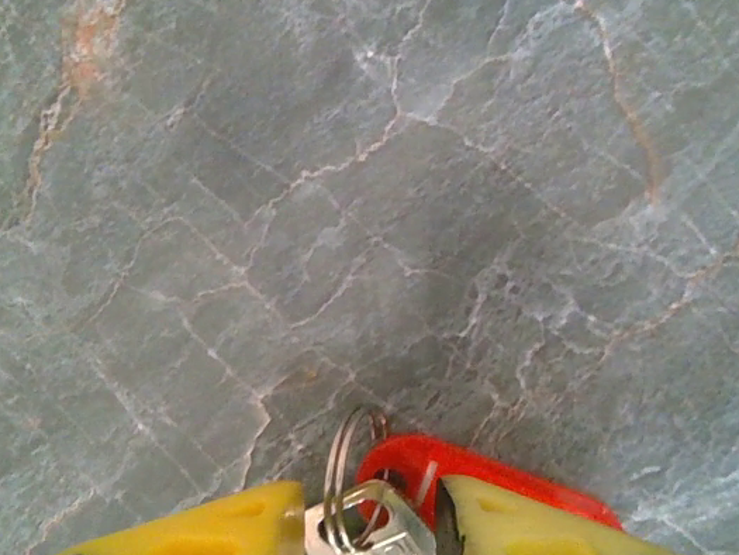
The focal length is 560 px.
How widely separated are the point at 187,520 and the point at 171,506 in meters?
0.038

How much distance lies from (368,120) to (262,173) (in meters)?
0.021

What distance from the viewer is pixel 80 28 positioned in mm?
102

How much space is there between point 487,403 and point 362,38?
6.6 centimetres

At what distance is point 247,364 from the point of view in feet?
0.335

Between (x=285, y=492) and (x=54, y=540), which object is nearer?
(x=285, y=492)

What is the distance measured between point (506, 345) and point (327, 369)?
1.25 inches

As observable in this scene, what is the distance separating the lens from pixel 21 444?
11.1cm

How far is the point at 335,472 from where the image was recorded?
0.099 meters

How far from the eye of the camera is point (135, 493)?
10.8cm

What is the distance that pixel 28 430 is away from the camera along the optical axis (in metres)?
0.110

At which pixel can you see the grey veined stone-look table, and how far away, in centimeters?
[335, 173], 9.7 centimeters

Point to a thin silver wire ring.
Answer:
[332,458]

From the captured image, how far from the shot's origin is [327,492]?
0.097 metres

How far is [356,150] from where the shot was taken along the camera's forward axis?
0.316 ft

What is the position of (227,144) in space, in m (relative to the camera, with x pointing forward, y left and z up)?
(0.099, 0.025, 0.024)

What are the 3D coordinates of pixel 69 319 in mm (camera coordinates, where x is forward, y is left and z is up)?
(107, 59, -8)
